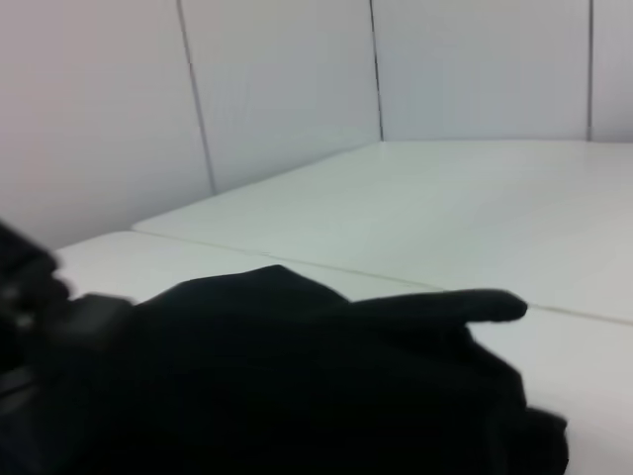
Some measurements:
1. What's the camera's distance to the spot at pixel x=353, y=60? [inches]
roughly 44.3 in
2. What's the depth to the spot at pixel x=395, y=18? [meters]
roughly 1.092 m
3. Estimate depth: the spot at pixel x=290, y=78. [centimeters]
roughly 104.5 cm
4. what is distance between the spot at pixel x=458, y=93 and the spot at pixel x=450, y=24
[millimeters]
roughly 116 mm
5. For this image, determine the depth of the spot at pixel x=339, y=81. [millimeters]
roughly 1115 mm
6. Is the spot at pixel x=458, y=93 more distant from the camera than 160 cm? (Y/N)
N
